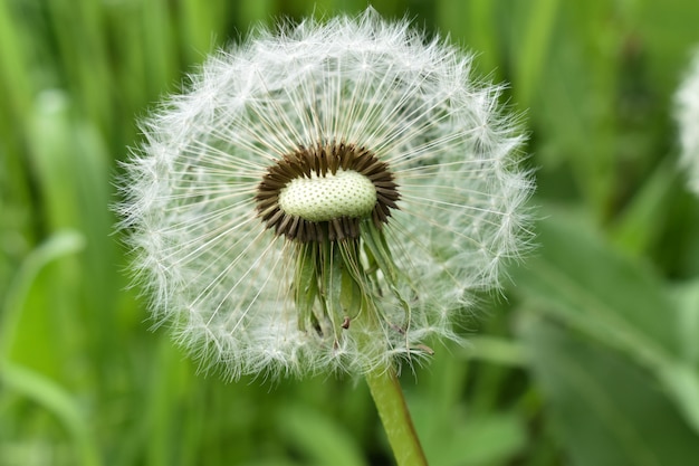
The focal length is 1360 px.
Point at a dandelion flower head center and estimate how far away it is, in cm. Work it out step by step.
Position in the image: (326, 192)
Edges: (257, 202), (395, 183)
Size in pixels = sqrt((395 - 257)**2 + (202 - 183)**2) = 139 px
Real size ~ 1.5 cm
Depth = focal length * real size / size in pixels = 1360 * 1.5 / 139 = 14.7 cm
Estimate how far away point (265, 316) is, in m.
0.158
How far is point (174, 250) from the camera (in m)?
0.160
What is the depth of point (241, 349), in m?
0.152
